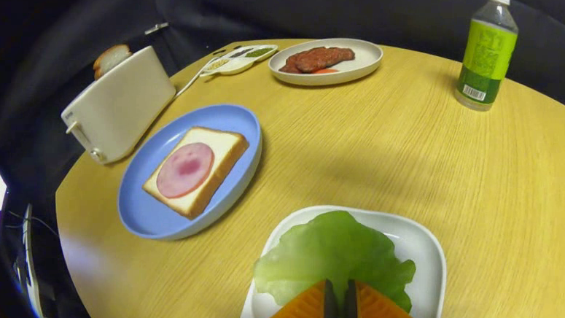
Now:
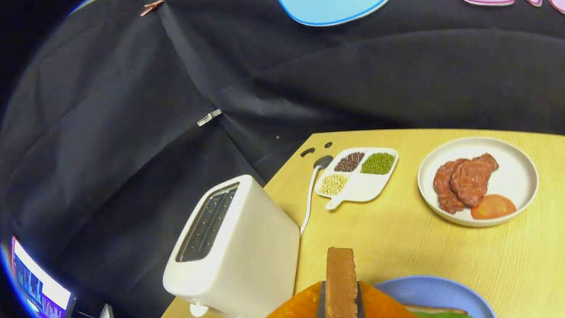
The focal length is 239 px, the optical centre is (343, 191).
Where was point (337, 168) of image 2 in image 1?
[228, 56]
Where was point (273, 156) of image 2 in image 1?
[196, 58]
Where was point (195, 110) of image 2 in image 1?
[148, 22]
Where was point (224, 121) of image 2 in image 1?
[167, 32]
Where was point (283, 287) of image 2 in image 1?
[138, 125]
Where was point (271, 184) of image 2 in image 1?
[179, 73]
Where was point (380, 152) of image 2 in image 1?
[266, 47]
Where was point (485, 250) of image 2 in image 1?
[297, 102]
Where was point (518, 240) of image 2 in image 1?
[334, 99]
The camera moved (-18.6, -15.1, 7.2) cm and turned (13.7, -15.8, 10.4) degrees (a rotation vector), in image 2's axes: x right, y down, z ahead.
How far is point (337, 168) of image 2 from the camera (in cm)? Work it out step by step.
In image 1: (228, 56)
Lens distortion: too large to triangulate
Depth by eye: about 52.7 cm
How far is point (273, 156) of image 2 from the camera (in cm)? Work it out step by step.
In image 1: (196, 58)
Lens distortion: too large to triangulate
Depth by eye: about 97.3 cm
